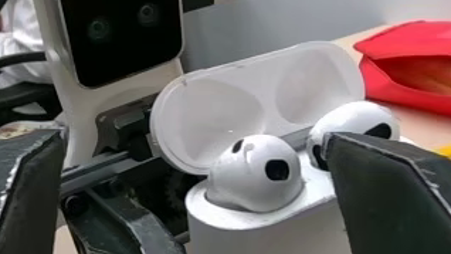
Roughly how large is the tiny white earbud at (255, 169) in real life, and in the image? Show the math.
Physical span ≈ 1.7 cm
Edges: (255, 135), (255, 212)
Span in pixels = 212 - 135 = 77 px
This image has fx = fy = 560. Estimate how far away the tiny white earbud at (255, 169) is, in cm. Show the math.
Depth = focal length * physical span / span in pixels = 560 * 1.7 / 77 = 12.4 cm
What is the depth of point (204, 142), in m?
0.158
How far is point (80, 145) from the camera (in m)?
0.204
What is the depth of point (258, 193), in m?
0.116
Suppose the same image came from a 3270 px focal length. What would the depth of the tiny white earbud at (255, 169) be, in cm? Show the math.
Depth = focal length * physical span / span in pixels = 3270 * 1.7 / 77 = 72.2 cm
